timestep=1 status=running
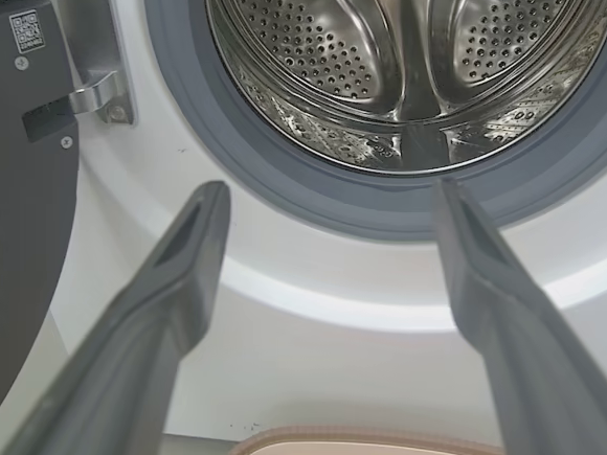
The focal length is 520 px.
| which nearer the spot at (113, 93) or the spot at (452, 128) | the spot at (113, 93) |
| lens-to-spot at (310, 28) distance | 71.7 centimetres |
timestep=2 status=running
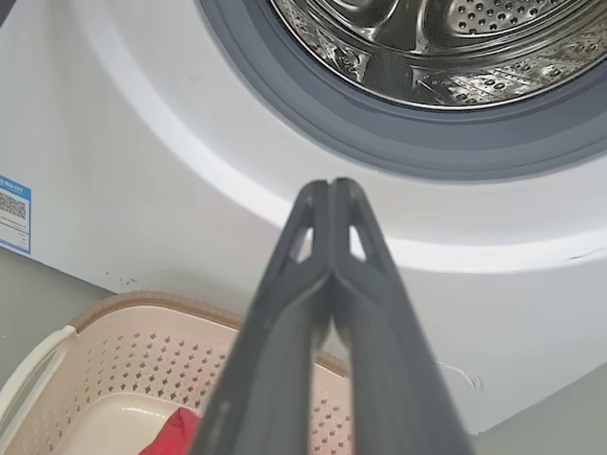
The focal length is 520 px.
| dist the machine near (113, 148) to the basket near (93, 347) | 16.6 centimetres |
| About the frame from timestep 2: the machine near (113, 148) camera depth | 41.3 centimetres |
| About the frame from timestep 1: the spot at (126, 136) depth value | 39.3 centimetres |
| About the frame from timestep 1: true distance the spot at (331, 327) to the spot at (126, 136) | 23.0 centimetres |
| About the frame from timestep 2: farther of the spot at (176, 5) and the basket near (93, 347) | the basket near (93, 347) |
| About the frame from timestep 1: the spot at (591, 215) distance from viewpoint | 37.3 centimetres |
